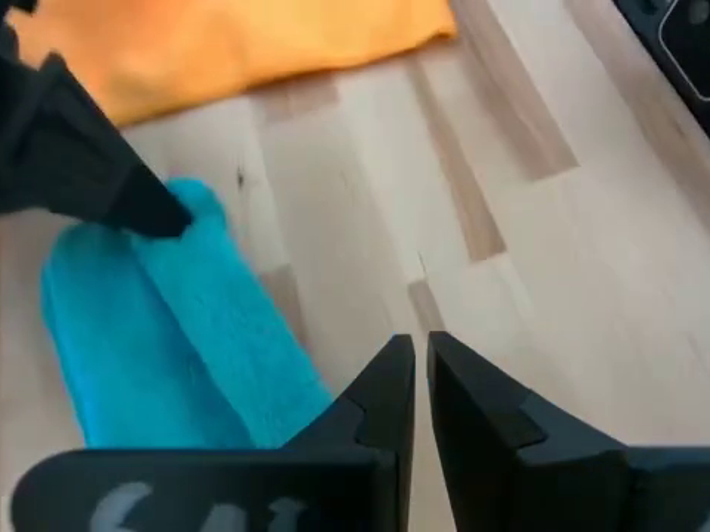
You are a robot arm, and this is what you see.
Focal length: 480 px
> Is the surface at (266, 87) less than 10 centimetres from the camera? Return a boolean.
False
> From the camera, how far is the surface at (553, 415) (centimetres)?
6.5 centimetres.
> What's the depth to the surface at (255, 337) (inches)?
7.6 inches.
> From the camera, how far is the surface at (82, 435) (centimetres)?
19.7 centimetres.
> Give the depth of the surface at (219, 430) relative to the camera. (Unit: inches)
7.3 inches.
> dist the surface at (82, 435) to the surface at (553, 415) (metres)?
0.197 metres.
